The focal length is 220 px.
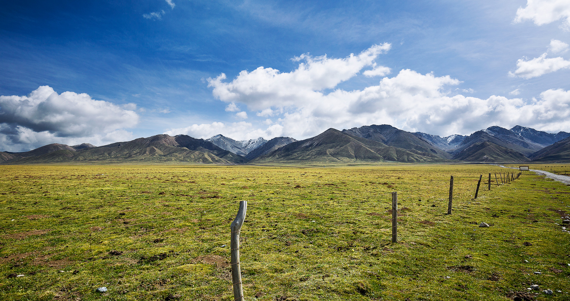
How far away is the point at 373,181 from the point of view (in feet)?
157

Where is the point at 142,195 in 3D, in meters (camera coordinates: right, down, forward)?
(-17.98, 5.72, 28.05)

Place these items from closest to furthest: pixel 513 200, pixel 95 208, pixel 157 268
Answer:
1. pixel 157 268
2. pixel 95 208
3. pixel 513 200

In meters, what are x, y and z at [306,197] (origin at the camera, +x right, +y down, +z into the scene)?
(2.63, 5.82, 27.88)

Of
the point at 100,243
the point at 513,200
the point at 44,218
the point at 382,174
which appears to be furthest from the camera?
the point at 382,174

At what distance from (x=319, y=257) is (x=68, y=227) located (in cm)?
1764

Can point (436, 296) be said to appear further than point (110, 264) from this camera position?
No

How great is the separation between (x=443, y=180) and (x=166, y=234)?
195 feet

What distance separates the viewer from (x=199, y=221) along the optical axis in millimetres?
17391

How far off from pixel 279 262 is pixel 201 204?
620 inches

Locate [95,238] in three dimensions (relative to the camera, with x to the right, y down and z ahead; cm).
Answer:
(-1150, 536, 1352)

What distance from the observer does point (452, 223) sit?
1656 centimetres

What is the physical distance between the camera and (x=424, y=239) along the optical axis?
43.0ft

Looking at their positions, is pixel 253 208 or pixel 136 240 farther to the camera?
pixel 253 208

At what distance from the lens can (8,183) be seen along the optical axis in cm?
3981

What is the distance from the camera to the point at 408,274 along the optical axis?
921 centimetres

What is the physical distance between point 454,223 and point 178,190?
3287cm

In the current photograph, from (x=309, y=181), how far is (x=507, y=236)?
3370 centimetres

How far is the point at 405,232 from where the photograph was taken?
14.4 meters

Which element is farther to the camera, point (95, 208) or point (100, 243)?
point (95, 208)

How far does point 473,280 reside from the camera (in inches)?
340

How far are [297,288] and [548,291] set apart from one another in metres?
8.56

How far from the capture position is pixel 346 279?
8.71m
